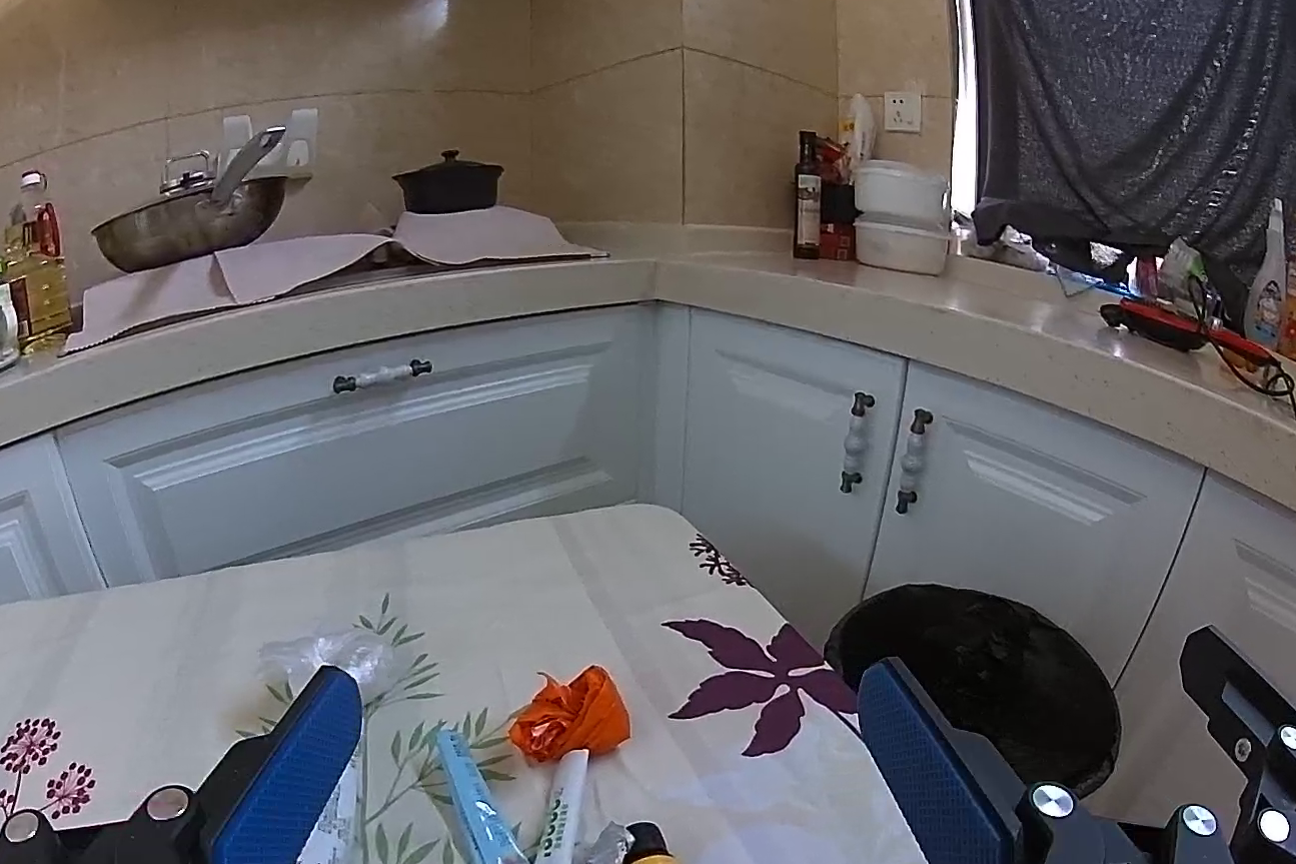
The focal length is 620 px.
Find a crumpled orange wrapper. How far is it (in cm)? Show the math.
Position in the image: (574, 716)
Opposite edges: (507, 732), (625, 703)
Size in pixels = √((625 - 507)² + (732 - 703)²) = 122 px
Actual size ≈ 5.8 cm
Depth = focal length · actual size / size in pixels = 620 · 5.8 / 122 = 29.5 cm
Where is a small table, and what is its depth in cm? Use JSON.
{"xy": [99, 681], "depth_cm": 29.5}
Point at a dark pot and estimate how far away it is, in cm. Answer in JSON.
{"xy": [449, 185], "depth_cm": 85.1}
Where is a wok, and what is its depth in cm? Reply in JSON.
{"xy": [189, 220], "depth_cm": 58.6}
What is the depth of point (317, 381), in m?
0.611
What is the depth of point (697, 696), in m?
0.319
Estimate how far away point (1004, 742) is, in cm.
45.4
